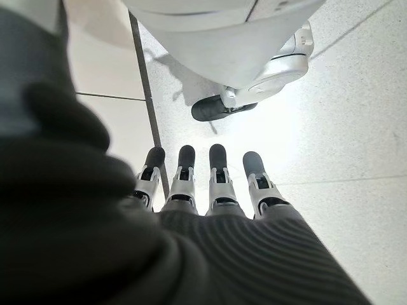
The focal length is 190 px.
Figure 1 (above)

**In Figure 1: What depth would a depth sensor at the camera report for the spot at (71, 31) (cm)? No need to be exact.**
around 29 centimetres

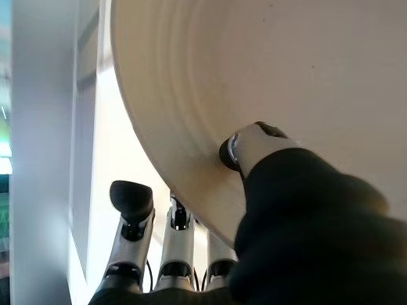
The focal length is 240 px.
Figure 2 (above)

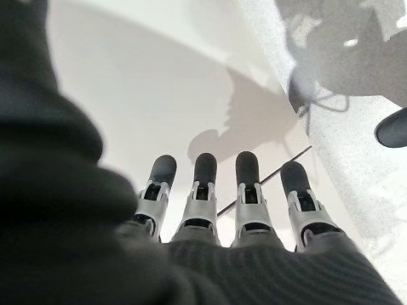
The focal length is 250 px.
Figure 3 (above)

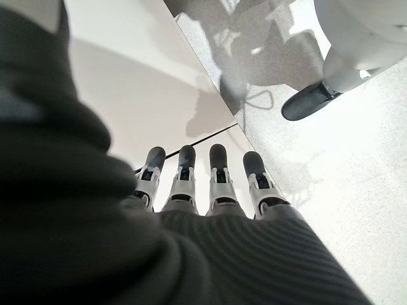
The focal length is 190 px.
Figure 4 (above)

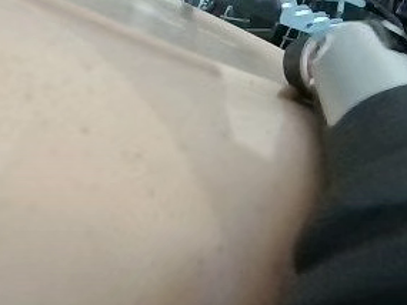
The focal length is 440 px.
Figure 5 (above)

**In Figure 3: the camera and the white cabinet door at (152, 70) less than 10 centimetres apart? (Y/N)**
N

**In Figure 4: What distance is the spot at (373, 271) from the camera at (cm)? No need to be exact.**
around 50 centimetres

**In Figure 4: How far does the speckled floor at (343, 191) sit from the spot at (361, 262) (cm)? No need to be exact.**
around 21 centimetres

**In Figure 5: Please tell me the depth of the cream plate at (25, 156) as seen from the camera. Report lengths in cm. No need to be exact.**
around 6 centimetres

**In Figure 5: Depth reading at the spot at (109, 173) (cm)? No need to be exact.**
around 7 centimetres

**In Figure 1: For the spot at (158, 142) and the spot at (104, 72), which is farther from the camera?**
the spot at (158, 142)

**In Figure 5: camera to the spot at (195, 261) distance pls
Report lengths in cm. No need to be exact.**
around 7 centimetres

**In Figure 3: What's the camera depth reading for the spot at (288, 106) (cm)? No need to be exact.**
around 47 centimetres

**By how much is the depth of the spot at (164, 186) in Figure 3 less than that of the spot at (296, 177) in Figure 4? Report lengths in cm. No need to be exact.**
43 centimetres

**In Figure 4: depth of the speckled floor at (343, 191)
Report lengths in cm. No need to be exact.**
around 50 centimetres

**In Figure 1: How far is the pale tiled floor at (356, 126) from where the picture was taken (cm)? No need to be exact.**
around 47 centimetres

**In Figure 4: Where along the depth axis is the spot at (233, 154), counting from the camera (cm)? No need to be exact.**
around 38 centimetres

